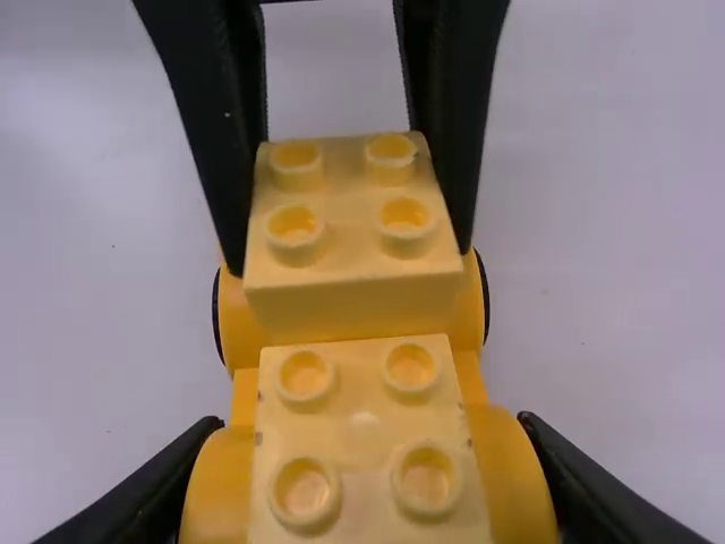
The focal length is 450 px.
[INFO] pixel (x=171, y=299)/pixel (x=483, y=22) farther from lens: pixel (x=171, y=299)
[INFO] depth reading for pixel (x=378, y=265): 6.8 cm
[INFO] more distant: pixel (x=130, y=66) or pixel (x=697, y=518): pixel (x=130, y=66)
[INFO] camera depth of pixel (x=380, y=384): 6.9 cm
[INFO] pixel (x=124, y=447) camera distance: 10.6 cm
